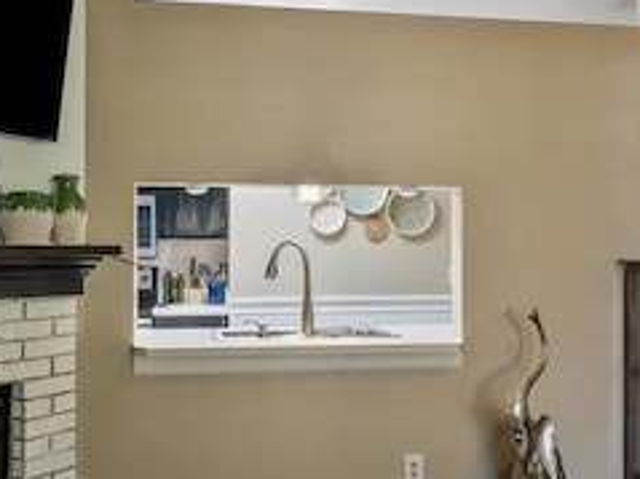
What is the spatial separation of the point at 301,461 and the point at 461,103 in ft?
5.39

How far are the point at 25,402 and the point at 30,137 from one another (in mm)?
932

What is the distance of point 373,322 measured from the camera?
4921 millimetres

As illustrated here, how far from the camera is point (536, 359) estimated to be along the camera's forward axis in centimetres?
338

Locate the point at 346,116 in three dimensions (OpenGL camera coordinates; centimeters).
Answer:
(11, 51, -325)

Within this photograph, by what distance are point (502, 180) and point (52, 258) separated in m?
1.85

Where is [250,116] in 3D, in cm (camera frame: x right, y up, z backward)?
(-28, 50, -317)

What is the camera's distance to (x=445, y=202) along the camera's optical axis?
492 cm

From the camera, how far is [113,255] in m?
2.92

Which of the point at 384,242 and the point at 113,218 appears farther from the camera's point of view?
the point at 384,242

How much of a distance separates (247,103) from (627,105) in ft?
5.52

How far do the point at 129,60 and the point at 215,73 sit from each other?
34 centimetres

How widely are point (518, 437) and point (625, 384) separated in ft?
2.14

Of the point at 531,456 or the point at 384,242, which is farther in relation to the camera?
the point at 384,242

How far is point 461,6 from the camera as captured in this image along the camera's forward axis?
396 centimetres

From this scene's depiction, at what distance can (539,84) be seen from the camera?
340cm

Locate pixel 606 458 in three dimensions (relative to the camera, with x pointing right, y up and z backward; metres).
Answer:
(1.26, -0.96, -3.42)

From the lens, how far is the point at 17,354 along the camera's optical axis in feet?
8.96

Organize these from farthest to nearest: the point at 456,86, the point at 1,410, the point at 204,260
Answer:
the point at 204,260, the point at 456,86, the point at 1,410

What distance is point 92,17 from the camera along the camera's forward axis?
3060 millimetres

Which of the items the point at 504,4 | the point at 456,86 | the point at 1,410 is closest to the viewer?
the point at 1,410

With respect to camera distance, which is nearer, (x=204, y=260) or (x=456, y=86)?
(x=456, y=86)

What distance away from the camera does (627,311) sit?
11.3ft
